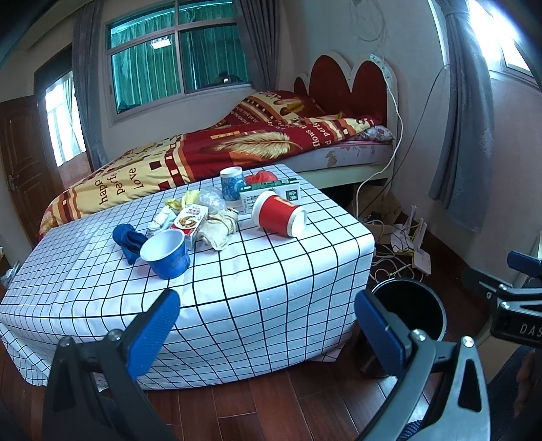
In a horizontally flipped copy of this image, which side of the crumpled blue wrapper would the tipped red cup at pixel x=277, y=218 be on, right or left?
left

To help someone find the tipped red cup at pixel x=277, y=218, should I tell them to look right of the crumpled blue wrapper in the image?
yes

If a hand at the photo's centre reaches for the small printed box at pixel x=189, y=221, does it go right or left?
left

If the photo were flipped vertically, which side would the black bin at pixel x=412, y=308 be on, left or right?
right

